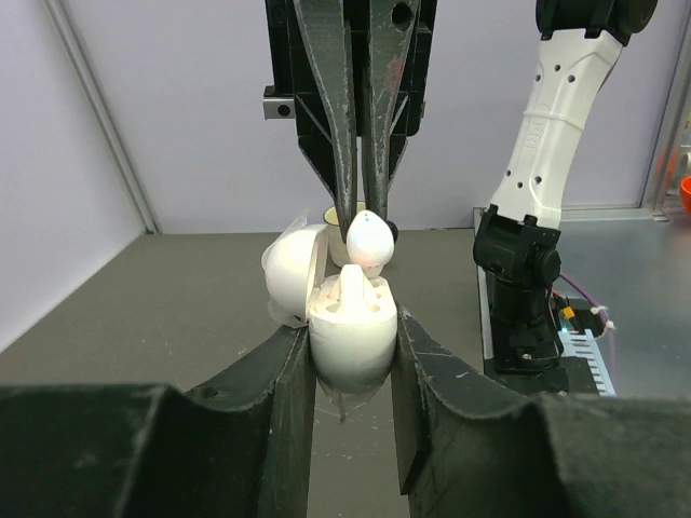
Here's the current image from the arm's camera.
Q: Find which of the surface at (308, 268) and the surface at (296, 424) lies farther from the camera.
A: Comparing the surface at (296, 424) and the surface at (308, 268), the more distant object is the surface at (308, 268).
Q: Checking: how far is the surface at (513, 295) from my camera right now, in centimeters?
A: The distance between the camera and the surface at (513, 295) comes out to 49.5 cm.
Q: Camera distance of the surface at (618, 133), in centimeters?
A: The surface at (618, 133) lies at roughly 70.2 cm from the camera.
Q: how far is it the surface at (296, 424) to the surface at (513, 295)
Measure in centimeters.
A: Taking depth into account, the surface at (296, 424) and the surface at (513, 295) are 45.6 cm apart.
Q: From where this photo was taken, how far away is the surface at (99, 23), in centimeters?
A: The estimated depth of the surface at (99, 23) from the camera is 76.3 cm.
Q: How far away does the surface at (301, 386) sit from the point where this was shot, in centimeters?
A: The surface at (301, 386) sits 9.6 cm from the camera.
